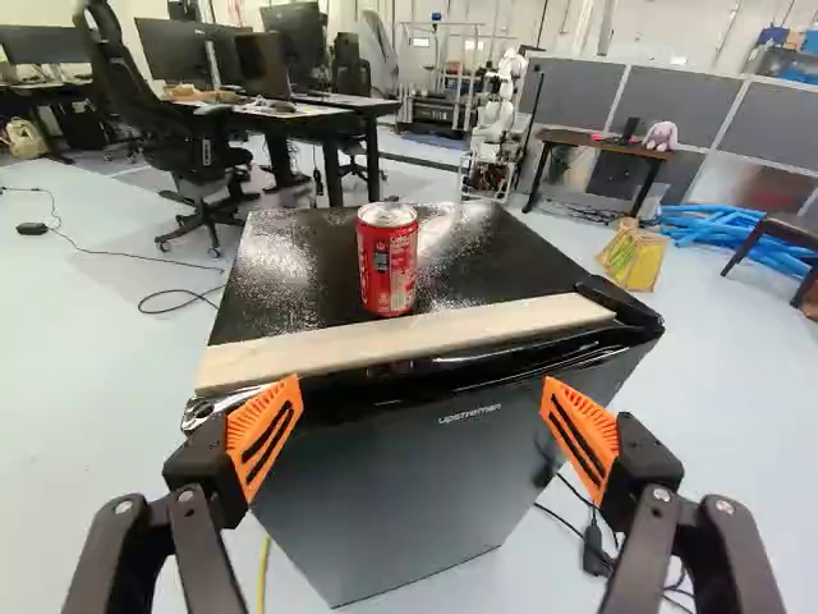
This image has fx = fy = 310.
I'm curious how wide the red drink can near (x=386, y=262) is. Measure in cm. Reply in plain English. Measured across, the red drink can near (x=386, y=262) comes to 5.7 cm.
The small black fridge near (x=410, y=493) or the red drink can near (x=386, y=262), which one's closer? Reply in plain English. Comparing how far the red drink can near (x=386, y=262) and the small black fridge near (x=410, y=493) are from the camera, the nearer is the red drink can.
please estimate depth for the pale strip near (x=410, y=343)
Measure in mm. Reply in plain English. Relative to the camera, the pale strip near (x=410, y=343) sits at a depth of 301 mm.
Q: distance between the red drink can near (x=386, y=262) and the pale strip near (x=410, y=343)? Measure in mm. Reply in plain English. distance from the red drink can near (x=386, y=262) to the pale strip near (x=410, y=343) is roughly 82 mm
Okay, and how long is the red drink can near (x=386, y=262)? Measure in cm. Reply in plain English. Measured along its longest side, the red drink can near (x=386, y=262) is about 11.6 cm.
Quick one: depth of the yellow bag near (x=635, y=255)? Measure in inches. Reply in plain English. From where the picture was taken, the yellow bag near (x=635, y=255) is about 73.6 in away.
